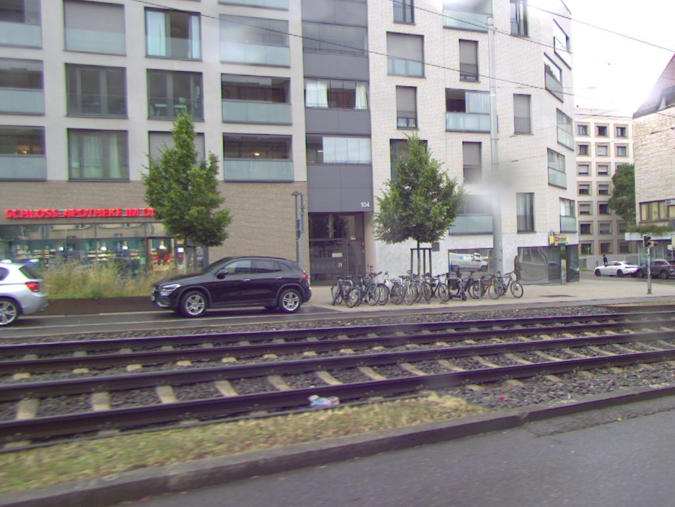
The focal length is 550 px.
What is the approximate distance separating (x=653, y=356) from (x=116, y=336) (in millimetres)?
8656

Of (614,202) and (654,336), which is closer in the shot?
(654,336)

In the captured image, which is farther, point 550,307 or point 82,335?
point 550,307

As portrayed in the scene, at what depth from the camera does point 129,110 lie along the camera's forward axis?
27.0 m

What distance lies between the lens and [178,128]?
20.5 meters

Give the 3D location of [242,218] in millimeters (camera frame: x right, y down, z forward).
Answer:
(-4718, -1692, 28324)

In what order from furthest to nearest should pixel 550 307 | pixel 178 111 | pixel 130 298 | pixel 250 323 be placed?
pixel 178 111 > pixel 130 298 > pixel 550 307 > pixel 250 323

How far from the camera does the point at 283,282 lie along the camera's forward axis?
16.6 metres

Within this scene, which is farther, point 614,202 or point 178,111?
point 614,202

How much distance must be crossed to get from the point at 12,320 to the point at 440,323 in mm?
9910

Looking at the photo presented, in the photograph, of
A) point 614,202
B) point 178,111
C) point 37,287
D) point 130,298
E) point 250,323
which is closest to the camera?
point 250,323

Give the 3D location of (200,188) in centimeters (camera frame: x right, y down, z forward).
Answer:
(-493, -227, 2060)

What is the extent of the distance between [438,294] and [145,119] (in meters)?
16.3

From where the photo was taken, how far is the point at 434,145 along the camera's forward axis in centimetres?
3094

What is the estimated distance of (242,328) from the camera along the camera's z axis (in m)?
10.4

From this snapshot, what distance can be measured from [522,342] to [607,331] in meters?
2.13

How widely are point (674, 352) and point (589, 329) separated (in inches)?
127

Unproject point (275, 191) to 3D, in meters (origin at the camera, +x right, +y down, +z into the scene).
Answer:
(-3.13, -3.08, 28.74)

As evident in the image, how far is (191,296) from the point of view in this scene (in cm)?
1518

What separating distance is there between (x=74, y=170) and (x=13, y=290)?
1485 cm

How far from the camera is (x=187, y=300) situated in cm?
1512

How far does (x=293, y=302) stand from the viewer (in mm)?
16474

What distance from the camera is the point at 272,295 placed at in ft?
53.1
